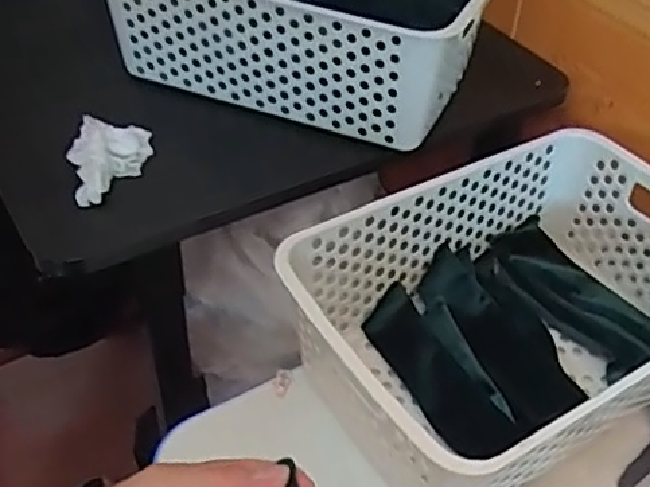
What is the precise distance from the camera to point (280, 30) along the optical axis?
58.1 centimetres

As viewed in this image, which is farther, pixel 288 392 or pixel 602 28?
pixel 602 28

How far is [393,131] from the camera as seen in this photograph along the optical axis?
0.60m

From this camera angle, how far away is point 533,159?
619 mm

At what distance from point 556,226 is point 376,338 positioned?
0.21 meters

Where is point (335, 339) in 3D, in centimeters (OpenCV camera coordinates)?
(0.7, 5.6, 44.3)

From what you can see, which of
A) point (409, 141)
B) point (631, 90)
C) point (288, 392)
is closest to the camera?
point (288, 392)

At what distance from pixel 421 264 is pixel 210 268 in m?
0.17

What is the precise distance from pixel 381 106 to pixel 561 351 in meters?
0.24

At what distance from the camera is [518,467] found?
1.452 feet

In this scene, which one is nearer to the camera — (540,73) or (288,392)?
(288,392)

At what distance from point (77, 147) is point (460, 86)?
1.111 ft

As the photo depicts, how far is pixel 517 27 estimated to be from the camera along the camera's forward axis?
0.80 metres

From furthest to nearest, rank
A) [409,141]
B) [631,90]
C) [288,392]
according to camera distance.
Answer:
[631,90] → [409,141] → [288,392]

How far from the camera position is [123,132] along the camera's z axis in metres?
0.60

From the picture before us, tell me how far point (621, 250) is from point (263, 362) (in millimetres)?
317

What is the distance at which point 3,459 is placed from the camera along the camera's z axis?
1365 millimetres

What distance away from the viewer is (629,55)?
0.71 m

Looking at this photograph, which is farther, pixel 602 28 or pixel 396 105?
pixel 602 28

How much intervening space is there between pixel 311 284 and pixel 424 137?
16.5 centimetres

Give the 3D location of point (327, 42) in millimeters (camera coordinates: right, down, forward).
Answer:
(2, -151, 569)

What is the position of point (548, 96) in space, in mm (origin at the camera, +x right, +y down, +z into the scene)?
(207, -137, 691)

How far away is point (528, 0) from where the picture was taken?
2.549 feet
